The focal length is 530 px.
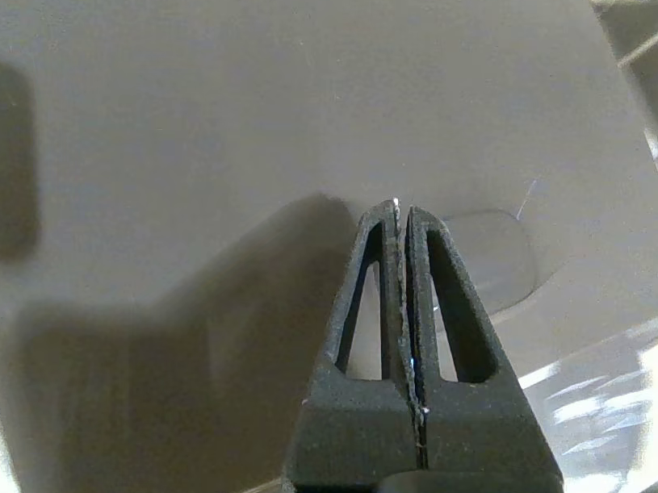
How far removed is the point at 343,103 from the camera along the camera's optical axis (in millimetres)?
192

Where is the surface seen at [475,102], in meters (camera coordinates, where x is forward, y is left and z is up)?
(0.208, -0.059, 0.057)

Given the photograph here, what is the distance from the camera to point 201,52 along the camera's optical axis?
18.1 cm

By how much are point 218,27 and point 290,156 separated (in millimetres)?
52

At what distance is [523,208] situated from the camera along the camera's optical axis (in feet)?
0.677

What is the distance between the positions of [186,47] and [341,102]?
0.186 feet

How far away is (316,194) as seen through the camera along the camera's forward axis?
0.592 feet

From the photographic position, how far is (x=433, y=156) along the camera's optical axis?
0.197m

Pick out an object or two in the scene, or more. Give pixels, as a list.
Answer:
- oblong release button [492, 259]
- lid [230, 111]

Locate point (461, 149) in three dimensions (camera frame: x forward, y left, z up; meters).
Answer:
(0.201, -0.051, 0.037)

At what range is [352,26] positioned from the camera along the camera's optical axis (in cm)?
20.1

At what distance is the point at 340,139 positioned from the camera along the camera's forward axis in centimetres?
18.8

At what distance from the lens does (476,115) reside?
0.207 m

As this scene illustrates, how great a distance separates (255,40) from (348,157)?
5.3 cm
